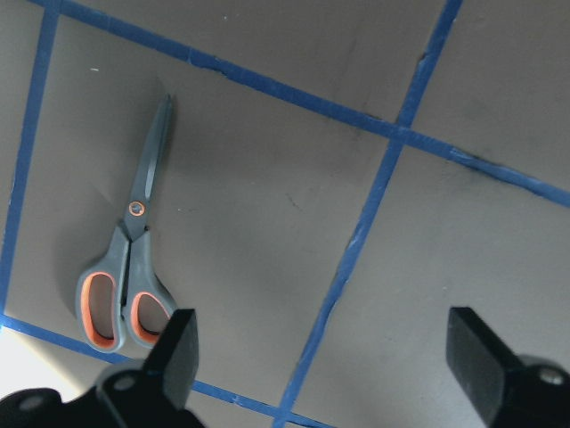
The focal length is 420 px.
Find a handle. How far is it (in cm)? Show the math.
Position in the image: (108, 269)
Edge pixels: (77, 287), (122, 289)
Apparent span = sqrt((122 - 77)**2 + (289 - 287)**2) = 45 px
True span ~ 3.4 cm
Distance from the camera = focal length * true span / apparent span = 420 * 3.4 / 45 = 31.7 cm
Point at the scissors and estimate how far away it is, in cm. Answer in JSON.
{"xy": [121, 280], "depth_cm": 30.2}
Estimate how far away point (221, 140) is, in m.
0.28
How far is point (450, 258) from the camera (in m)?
0.30
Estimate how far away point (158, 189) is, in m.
0.29
